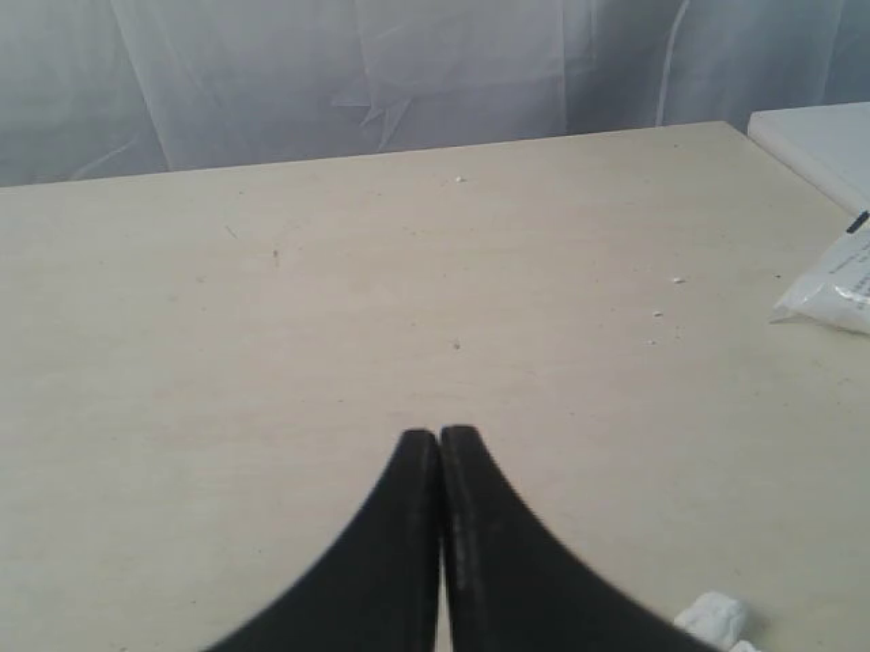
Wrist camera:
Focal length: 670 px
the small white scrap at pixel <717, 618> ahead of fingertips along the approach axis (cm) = 9.4
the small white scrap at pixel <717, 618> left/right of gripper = right
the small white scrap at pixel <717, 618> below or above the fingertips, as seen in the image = below
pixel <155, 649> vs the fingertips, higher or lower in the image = lower
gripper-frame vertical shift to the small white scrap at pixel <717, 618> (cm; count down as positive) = 12.8
